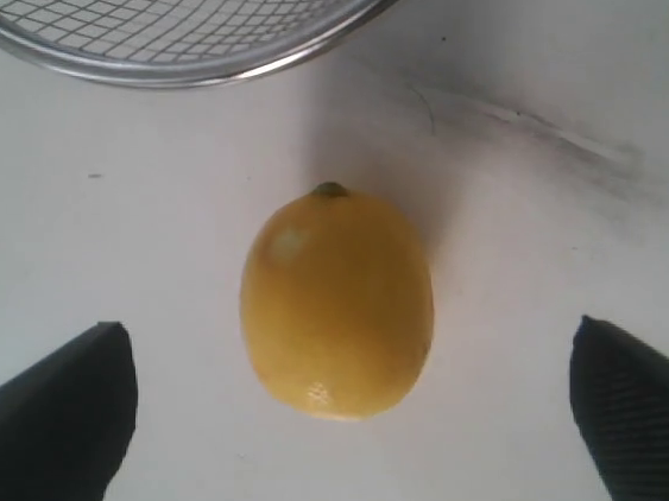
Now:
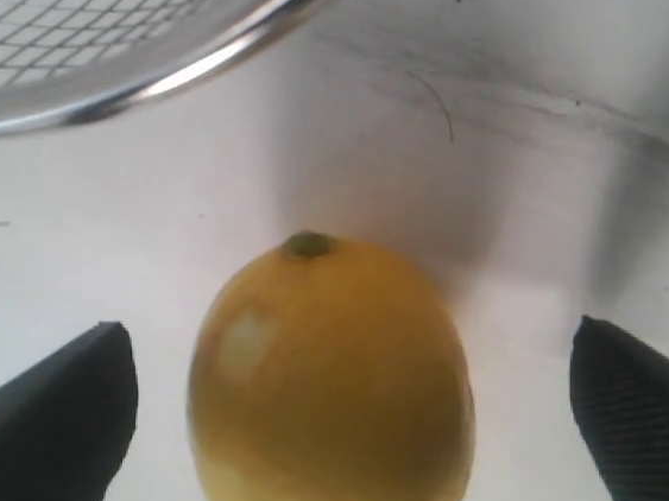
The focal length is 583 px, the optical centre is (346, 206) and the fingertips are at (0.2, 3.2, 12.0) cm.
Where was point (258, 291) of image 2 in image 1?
[296, 215]
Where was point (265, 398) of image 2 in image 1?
[299, 277]
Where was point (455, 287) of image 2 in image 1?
[428, 238]
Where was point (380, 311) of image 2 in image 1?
[376, 232]
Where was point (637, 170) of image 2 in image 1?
[556, 162]
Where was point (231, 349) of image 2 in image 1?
[278, 246]
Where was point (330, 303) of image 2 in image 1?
[344, 224]
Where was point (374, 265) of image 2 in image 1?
[374, 206]
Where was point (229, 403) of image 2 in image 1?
[275, 280]
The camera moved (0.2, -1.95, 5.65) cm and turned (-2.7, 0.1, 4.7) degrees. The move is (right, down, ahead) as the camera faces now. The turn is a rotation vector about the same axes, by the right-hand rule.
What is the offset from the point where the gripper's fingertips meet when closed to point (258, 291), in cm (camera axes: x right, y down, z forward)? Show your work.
In image 1: (296, 215)
Lens distortion: small
Without the rotation = (296, 215) rotated by (2.7, -0.1, -4.7) degrees = (295, 192)
Disparity in y = 192 − 291 = -99 px
Pixels from centre = 192 − 206 = -14 px
Depth = (focal length × move down − pixels from centre × move ahead) / disparity = (583 × (-1.95) − (-14) × 5.65) / (-99) = (-1136.85 − (-79.1)) / (-99) = -1057.75 / (-99) = 10.7 cm
Right of the camera = (x − centre x) × depth / focal length = (258 − 346) × 10.7 / 583 = -1.6 cm
Down from the camera = (y − centre y) × depth / focal length = (291 − 206) × 10.7 / 583 = 1.6 cm
From the fingertips = (right, down, depth) − fingertips = (-1.6, 1.6, 10.7) − (0.2, 3.2, 12.0) = (-1.8, -1.6, -1.3) cm
Between the fingers? no
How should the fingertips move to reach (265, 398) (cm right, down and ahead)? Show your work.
In image 1: (299, 277)
Lens distortion: small
Without the rotation = (299, 277) rotated by (2.7, -0.1, -4.7) degrees = (303, 253)
Disparity in y = 253 − 398 = -145 px
Pixels from centre = 253 − 206 = 47 px
Depth = (focal length × move down − pixels from centre × move ahead) / disparity = (583 × (-1.95) − 47 × 5.65) / (-145) = (-1136.85 − 265.55) / (-145) = -1402.4 / (-145) = 9.7 cm
Right of the camera = (x − centre x) × depth / focal length = (265 − 346) × 9.7 / 583 = -1.3 cm
Down from the camera = (y − centre y) × depth / focal length = (398 − 206) × 9.7 / 583 = 3.2 cm
From the fingertips = (right, down, depth) − fingertips = (-1.3, 3.2, 9.7) − (0.2, 3.2, 12.0) = (-1.5, 0.0, -2.3) cm
Between the fingers? yes
